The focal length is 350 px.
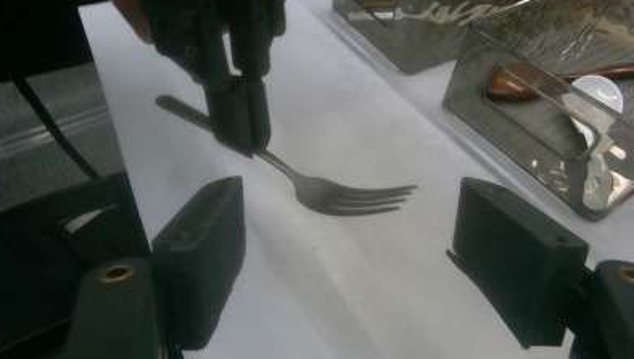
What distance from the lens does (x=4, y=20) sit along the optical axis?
41.07 inches

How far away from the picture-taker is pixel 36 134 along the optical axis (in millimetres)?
1164

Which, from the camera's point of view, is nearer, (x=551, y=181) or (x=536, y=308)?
(x=536, y=308)

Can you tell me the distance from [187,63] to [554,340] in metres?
0.158

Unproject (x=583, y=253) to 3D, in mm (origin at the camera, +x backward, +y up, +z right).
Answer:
(-67, -14, 51)

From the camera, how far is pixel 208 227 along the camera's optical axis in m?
0.073

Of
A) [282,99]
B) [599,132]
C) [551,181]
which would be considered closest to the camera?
[599,132]

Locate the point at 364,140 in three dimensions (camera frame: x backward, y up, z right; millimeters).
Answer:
(-288, 32, 39)

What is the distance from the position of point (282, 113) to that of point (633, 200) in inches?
10.91

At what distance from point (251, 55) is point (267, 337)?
153mm

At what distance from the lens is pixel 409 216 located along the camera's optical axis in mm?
245

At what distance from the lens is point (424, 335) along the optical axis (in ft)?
0.648

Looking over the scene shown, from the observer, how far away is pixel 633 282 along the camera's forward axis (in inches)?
2.40

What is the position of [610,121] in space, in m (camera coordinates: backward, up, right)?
(-0.201, 0.034, 0.171)

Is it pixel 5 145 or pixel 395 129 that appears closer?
pixel 395 129

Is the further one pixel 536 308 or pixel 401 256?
pixel 401 256

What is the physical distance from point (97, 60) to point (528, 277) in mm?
408

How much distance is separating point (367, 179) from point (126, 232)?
0.240m

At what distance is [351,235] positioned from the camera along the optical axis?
0.235 meters

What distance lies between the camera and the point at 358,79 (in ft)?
1.104

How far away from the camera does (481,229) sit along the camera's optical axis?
0.088 m

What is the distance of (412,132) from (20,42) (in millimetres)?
1362

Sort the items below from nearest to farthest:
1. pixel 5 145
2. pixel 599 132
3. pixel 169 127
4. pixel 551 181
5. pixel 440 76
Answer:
pixel 599 132
pixel 551 181
pixel 169 127
pixel 440 76
pixel 5 145
